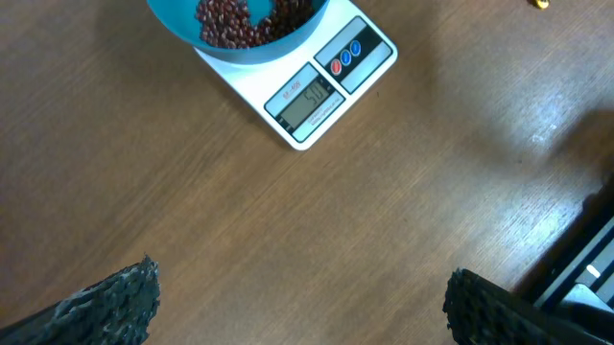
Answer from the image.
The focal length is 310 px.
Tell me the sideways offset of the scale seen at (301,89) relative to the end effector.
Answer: To line the gripper up with the scale seen at (301,89), it needs to move 0.6 cm left.
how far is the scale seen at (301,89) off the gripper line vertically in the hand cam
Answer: The up/down offset of the scale seen at (301,89) from the tool axis, in the tool frame, is 0.8 cm up.
